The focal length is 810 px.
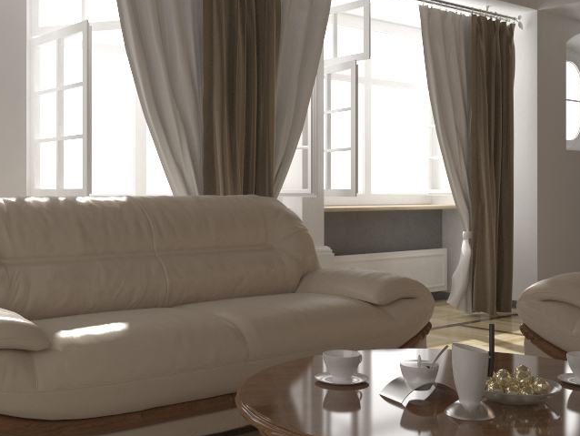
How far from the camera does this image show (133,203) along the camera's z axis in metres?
3.37

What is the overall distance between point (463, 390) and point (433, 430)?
162mm

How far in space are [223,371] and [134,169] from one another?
2.56 meters

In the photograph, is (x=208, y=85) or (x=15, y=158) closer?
(x=15, y=158)

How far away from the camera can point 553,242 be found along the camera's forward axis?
641cm

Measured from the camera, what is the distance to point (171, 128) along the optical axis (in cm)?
424

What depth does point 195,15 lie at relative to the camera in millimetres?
4318

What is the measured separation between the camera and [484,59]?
231 inches

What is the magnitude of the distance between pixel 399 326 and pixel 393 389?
129 centimetres

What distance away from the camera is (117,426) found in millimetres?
2520

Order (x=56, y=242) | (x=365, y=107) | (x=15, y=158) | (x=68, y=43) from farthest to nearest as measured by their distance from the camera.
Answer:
(x=365, y=107) → (x=68, y=43) → (x=15, y=158) → (x=56, y=242)

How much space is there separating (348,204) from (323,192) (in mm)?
876

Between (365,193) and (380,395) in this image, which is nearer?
(380,395)

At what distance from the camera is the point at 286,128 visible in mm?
4760

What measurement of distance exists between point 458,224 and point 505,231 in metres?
0.71

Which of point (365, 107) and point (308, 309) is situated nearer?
point (308, 309)

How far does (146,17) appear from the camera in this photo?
4.12 meters

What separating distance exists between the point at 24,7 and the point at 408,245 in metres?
3.73

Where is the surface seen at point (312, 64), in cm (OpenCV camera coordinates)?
(13, -94, 489)

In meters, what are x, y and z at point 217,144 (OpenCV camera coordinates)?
(-0.39, -0.39, 4.30)

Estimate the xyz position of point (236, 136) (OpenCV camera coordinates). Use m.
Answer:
(-0.29, -0.45, 4.39)

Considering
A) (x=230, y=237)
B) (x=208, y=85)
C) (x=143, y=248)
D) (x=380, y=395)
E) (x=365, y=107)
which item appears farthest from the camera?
(x=365, y=107)

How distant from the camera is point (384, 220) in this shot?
6445 millimetres
